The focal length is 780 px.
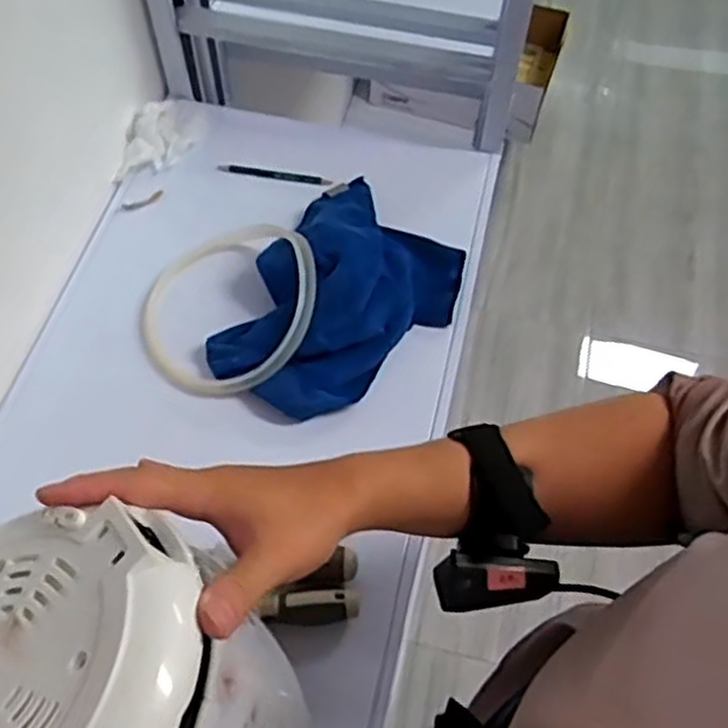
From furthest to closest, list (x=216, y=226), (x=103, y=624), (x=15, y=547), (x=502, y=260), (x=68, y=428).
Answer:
(x=502, y=260) > (x=216, y=226) > (x=68, y=428) > (x=15, y=547) > (x=103, y=624)

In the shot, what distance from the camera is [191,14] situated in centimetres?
90.7

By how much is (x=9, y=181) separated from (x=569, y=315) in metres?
1.576

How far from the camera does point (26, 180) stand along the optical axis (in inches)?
30.05

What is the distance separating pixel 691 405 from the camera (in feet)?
1.537

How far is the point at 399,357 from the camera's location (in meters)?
0.792

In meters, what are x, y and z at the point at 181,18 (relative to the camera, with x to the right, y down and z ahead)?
(-0.212, -0.401, 0.903)

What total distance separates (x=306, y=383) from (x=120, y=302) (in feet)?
0.751

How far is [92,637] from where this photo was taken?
0.357 metres

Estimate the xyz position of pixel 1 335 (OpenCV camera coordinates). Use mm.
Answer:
(-363, -29, 781)

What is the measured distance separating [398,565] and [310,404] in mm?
167

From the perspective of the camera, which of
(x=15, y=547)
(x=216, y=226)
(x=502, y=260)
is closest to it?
(x=15, y=547)

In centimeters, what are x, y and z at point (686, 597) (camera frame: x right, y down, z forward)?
(13.7, 9.9, 33.0)

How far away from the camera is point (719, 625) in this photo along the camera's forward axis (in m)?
0.300

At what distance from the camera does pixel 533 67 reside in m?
2.267

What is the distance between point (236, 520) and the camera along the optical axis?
417 mm

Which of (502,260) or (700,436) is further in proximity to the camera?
(502,260)

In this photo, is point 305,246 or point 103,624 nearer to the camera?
point 103,624

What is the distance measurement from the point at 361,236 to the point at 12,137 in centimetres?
34.5

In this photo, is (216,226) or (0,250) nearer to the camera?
(0,250)

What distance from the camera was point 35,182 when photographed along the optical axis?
0.772m

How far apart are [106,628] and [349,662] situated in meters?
0.306

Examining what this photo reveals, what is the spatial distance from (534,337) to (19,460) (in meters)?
1.551
